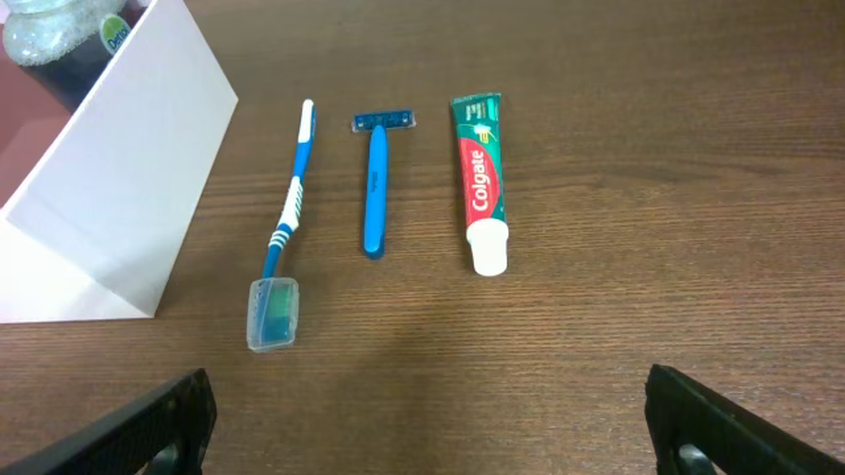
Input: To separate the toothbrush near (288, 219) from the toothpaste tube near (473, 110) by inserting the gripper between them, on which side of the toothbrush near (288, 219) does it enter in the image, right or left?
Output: right
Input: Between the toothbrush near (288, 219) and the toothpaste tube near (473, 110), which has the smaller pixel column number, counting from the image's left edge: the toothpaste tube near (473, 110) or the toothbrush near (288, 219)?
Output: the toothbrush
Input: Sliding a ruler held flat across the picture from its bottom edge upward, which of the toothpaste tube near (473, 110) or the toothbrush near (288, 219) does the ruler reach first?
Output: the toothbrush
